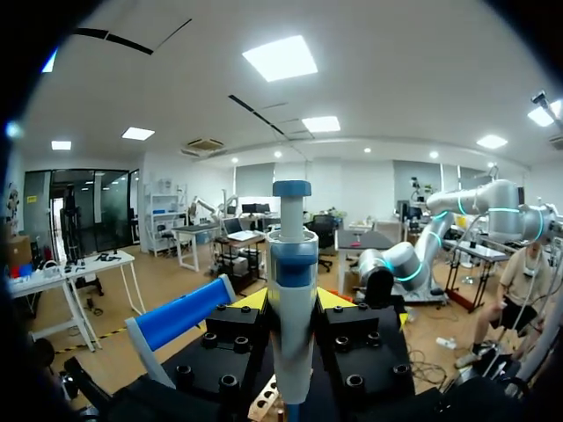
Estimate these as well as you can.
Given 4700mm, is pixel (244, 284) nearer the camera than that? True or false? true
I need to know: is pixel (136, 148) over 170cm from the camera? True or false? true
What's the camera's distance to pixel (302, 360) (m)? 0.083m.
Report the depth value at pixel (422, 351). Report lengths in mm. About 993mm.
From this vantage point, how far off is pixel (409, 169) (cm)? I'd say 462.3cm.
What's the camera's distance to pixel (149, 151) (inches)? I'd say 140.3in.
